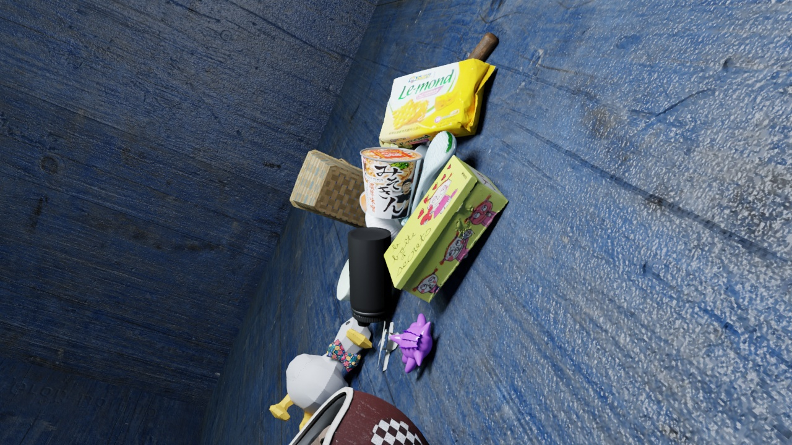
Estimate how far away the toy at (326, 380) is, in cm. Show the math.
Edges: (275, 417), (367, 326)
Physical span parallel to the image plane ≈ 28.2 cm
Span in pixels = √((367 − 275)² + (417 − 326)²) = 129 px
Focal length ≈ 570 px
Distance from the camera = focal length × physical span ÷ span in pixels = 570 × 28.2 ÷ 129 = 124.6 cm
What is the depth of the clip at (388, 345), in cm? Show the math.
Edges: (390, 321), (385, 371)
Physical span parallel to the image plane ≈ 9.8 cm
Span in pixels = √((390 − 385)² + (371 − 321)²) = 50 px
Distance from the camera = focal length × physical span ÷ span in pixels = 570 × 9.8 ÷ 50 = 111.7 cm
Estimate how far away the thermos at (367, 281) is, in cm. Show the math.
Edges: (369, 227), (371, 322)
Physical span parallel to the image plane ≈ 19.2 cm
Span in pixels = √((371 − 369)² + (322 − 227)²) = 95 px
Distance from the camera = focal length × physical span ÷ span in pixels = 570 × 19.2 ÷ 95 = 115.2 cm
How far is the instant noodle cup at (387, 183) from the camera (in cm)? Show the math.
Edges: (391, 147), (391, 219)
Physical span parallel to the image plane ≈ 14.3 cm
Span in pixels = 219 − 147 = 72 px
Distance from the camera = focal length × physical span ÷ span in pixels = 570 × 14.3 ÷ 72 = 113.2 cm
